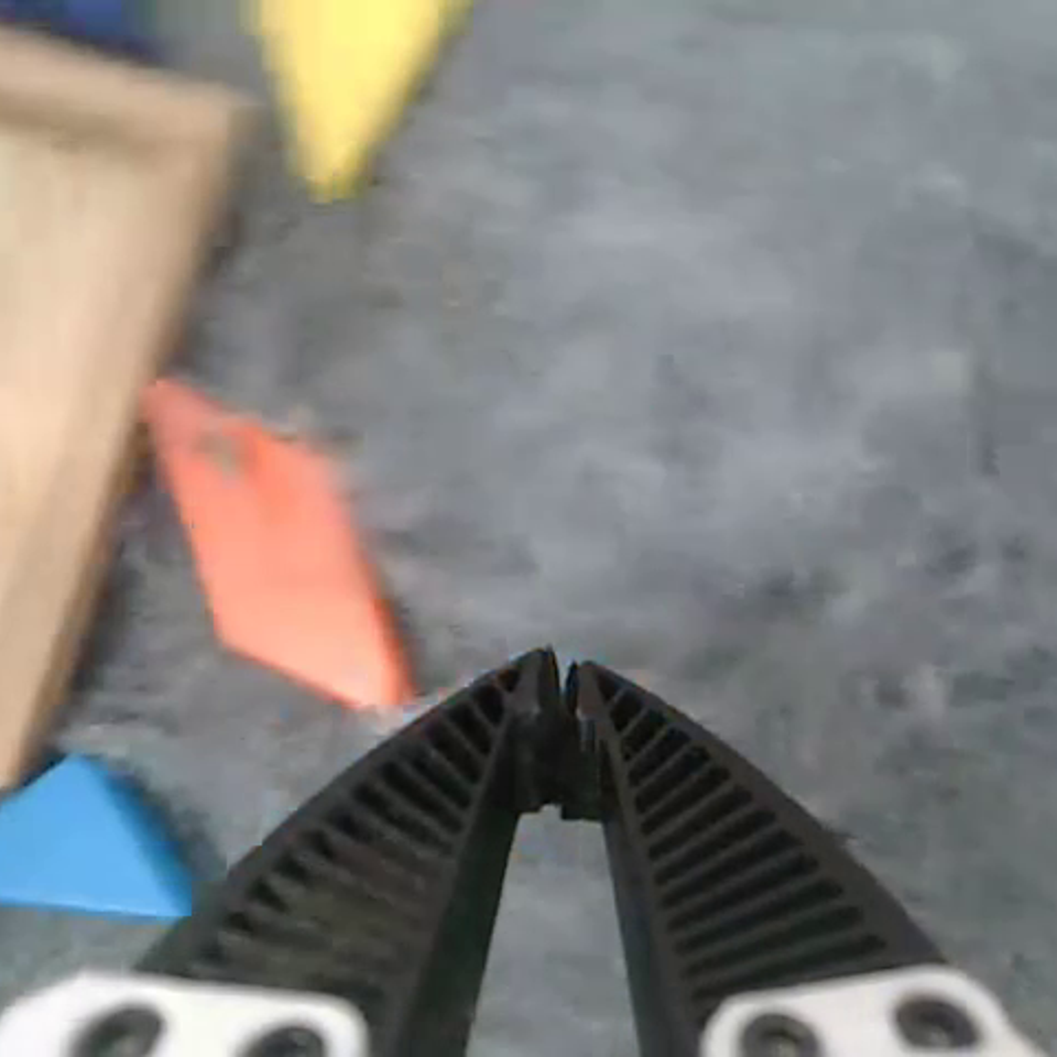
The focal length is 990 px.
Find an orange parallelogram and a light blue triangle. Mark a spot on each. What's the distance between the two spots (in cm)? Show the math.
Orange parallelogram: at (274, 549), depth ≈ 16.5 cm
Light blue triangle: at (62, 842), depth ≈ 15.6 cm
Difference in the image plane ≈ 5.4 cm
Depth difference = 16.5 - 15.6 = 0.9 cm
Total distance = √(difference in the image plane² + depth difference²) = √(5.4² + 0.9²) = 5.5 cm
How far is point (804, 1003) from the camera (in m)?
0.07
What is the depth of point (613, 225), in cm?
19.4
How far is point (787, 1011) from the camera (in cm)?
7.3
